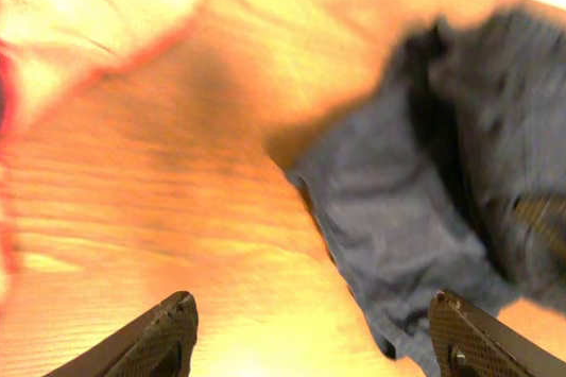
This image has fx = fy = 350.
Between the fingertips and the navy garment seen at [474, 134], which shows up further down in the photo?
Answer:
the fingertips
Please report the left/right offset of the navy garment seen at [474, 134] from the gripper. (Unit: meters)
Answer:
right by 0.108
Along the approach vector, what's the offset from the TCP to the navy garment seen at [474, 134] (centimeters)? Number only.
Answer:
15.4
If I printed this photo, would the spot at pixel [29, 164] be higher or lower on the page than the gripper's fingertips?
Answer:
higher
